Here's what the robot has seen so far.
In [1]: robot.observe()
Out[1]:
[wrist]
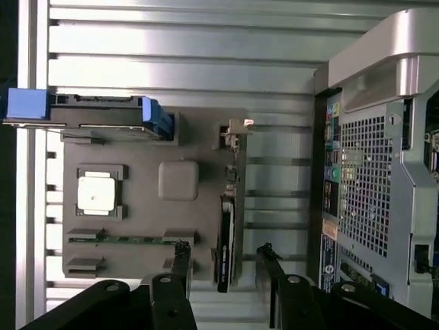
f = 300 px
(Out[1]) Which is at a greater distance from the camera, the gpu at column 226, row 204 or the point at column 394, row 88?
The gpu at column 226, row 204 is the farther one.
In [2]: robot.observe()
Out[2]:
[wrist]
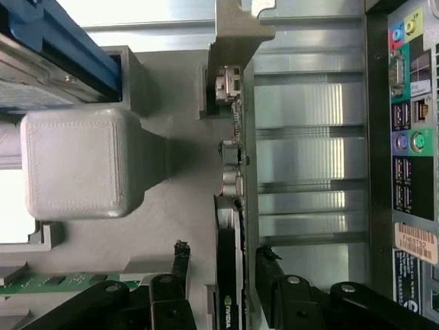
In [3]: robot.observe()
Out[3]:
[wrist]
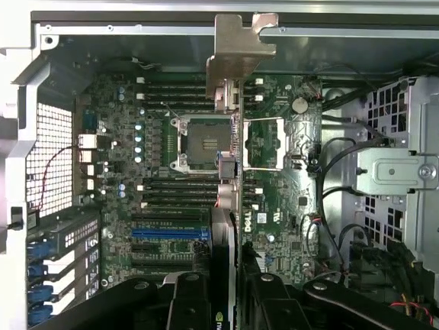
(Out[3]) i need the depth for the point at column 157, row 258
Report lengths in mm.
I'd estimate 391 millimeters.
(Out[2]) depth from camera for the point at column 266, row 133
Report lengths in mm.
Approximately 222 millimeters.
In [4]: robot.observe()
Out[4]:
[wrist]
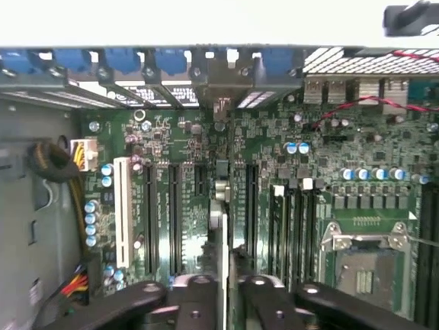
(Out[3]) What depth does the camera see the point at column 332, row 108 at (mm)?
Roughly 400 millimeters from the viewpoint.
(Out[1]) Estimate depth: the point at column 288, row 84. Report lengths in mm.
Looks like 365 millimeters.
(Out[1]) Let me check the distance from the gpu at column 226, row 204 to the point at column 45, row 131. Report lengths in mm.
It comes to 242 millimeters.
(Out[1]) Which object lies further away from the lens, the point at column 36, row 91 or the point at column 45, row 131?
That would be the point at column 45, row 131.
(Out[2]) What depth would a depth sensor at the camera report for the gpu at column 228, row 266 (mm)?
It's roughly 144 millimeters from the lens.
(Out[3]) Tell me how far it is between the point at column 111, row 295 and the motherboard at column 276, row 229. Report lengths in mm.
Roughly 322 millimeters.
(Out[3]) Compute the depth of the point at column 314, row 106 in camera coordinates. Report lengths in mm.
387 millimeters from the camera.
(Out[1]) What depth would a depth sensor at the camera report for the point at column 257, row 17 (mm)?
The point at column 257, row 17 sits about 361 millimeters away.
